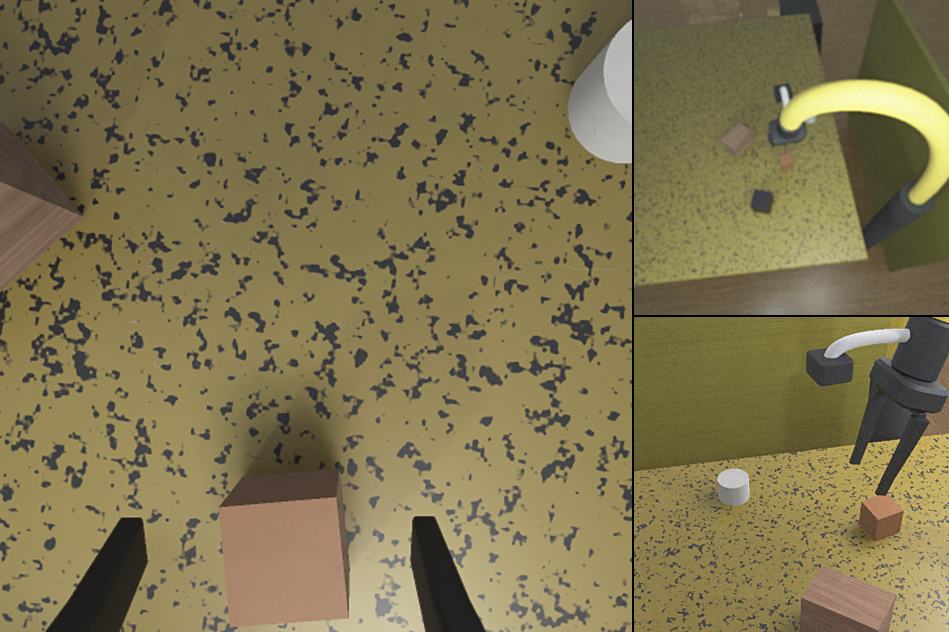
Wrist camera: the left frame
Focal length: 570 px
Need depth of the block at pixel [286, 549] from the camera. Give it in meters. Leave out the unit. 0.177
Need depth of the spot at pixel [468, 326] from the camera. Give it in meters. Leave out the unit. 0.212
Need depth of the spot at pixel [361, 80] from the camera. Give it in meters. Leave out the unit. 0.217
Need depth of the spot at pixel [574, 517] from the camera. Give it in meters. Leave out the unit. 0.207
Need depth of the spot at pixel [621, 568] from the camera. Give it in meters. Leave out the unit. 0.205
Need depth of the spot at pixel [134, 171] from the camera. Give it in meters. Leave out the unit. 0.222
